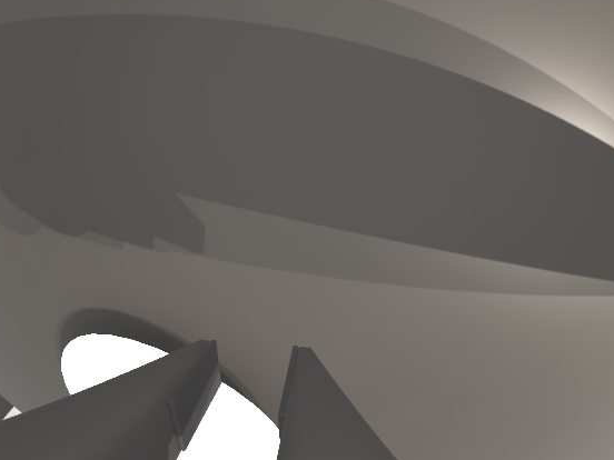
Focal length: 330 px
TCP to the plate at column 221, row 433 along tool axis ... 11.5 cm.
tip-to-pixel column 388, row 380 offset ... 6.1 cm right, then 6.7 cm down, then 9.5 cm forward.
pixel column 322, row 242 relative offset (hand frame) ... 1.9 cm right, then 2.7 cm up, then 7.2 cm forward.
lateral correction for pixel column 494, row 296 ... 11.7 cm right.
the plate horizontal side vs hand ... Left.
